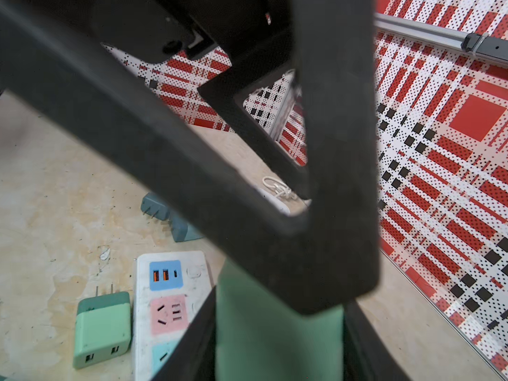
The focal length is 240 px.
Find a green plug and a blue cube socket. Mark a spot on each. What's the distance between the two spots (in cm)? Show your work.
Green plug: pixel (103, 336), depth ≈ 20.4 cm
Blue cube socket: pixel (166, 279), depth ≈ 26.5 cm
Offset across the image ≈ 3.4 cm
Depth offset = 26.5 − 20.4 = 6.1 cm
Distance = √(offset across the image² + depth offset²) = √(3.4² + 6.1²) = 7.0 cm
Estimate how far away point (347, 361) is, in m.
0.073
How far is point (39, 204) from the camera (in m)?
0.304
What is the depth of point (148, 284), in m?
0.251
